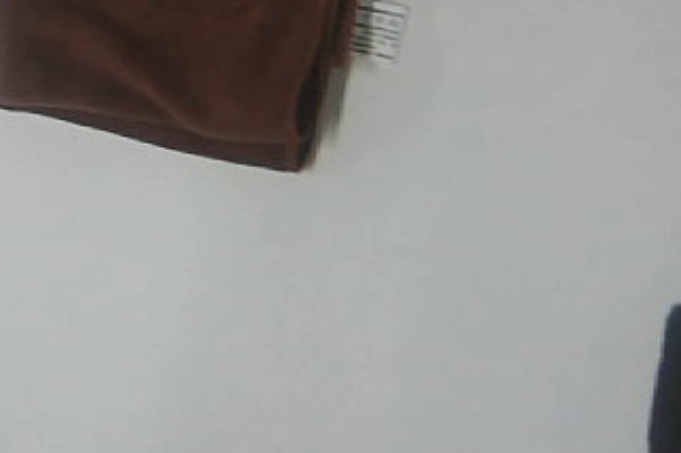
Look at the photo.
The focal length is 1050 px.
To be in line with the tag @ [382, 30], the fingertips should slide 0.048 m to the right.
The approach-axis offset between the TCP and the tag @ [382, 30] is 0.319 m.
